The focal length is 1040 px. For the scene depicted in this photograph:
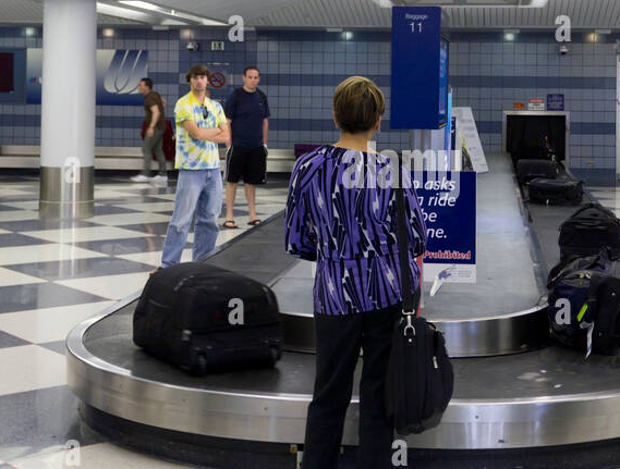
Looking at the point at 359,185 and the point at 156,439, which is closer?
the point at 359,185

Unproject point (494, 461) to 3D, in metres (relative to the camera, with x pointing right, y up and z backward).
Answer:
(0.83, -1.02, -4.62)

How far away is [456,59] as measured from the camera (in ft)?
78.2

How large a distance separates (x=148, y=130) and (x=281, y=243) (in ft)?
38.9

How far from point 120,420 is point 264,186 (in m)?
16.8

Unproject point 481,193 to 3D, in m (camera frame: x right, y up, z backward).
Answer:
(2.39, 0.58, -14.36)

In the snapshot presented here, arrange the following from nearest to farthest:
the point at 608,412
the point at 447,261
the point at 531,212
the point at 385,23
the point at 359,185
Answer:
the point at 359,185 → the point at 608,412 → the point at 447,261 → the point at 531,212 → the point at 385,23

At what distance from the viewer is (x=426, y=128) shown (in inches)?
276

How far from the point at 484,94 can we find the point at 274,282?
17.5 metres

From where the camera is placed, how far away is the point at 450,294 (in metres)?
6.50

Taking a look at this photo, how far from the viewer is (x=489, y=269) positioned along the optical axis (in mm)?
7611

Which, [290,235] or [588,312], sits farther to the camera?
[588,312]

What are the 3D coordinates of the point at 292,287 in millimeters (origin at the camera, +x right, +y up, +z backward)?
(-109, -351, -6893)

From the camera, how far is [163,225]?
45.4 feet

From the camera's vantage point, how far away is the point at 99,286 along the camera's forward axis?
29.9 ft

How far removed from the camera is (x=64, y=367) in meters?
6.47

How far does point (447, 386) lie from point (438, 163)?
329 cm

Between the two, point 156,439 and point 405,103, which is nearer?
point 156,439

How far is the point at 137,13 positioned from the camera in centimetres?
2086

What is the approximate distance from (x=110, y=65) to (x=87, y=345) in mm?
20230

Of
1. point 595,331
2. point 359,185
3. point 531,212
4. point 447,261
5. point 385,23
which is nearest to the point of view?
point 359,185

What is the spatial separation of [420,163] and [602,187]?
53.0 ft

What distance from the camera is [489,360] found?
553 centimetres
